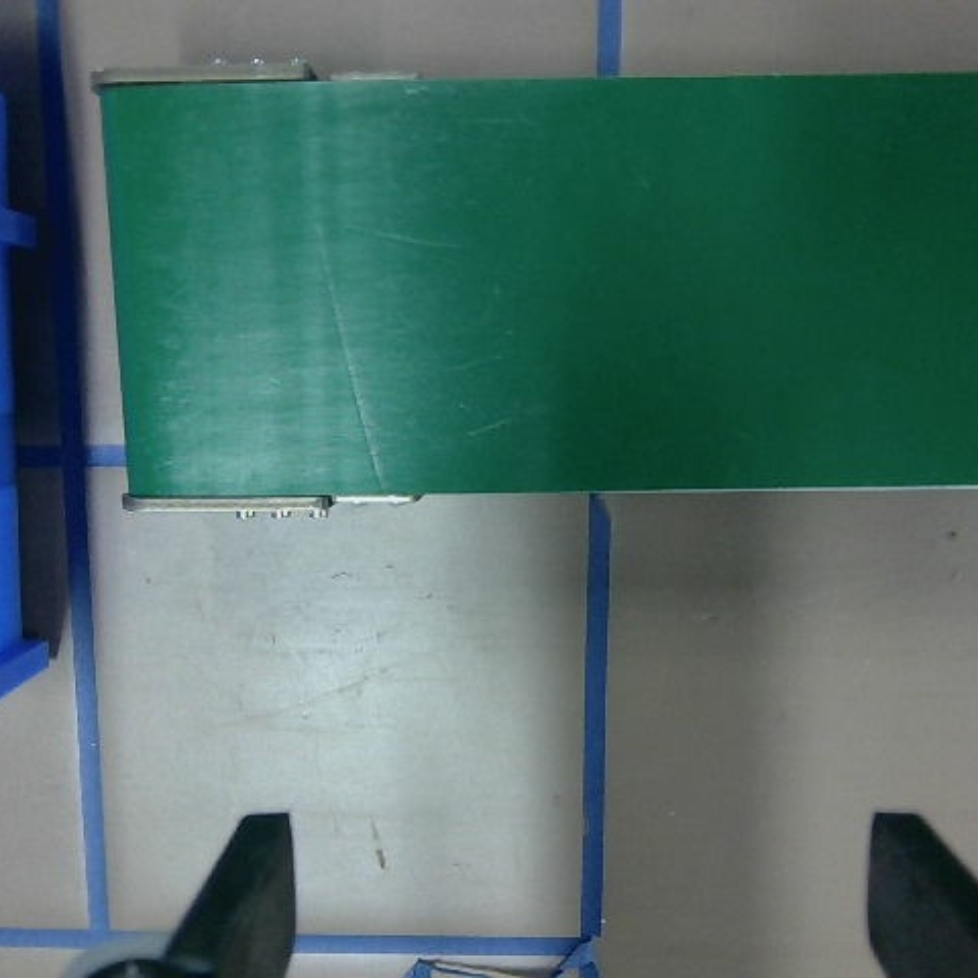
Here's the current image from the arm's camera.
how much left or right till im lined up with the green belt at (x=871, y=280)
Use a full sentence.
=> Relative to the jaws, the side-to-side position of the green belt is 117 mm to the right.
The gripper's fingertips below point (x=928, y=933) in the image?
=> No.
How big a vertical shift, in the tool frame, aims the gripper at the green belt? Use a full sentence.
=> The up/down offset of the green belt from the tool axis, in the end effector's frame, is 114 mm up.
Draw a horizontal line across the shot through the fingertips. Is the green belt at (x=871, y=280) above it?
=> Yes.
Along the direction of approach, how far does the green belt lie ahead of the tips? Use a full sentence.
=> Only counting the approach direction, the green belt is forward of the fingertip plane by 206 mm.
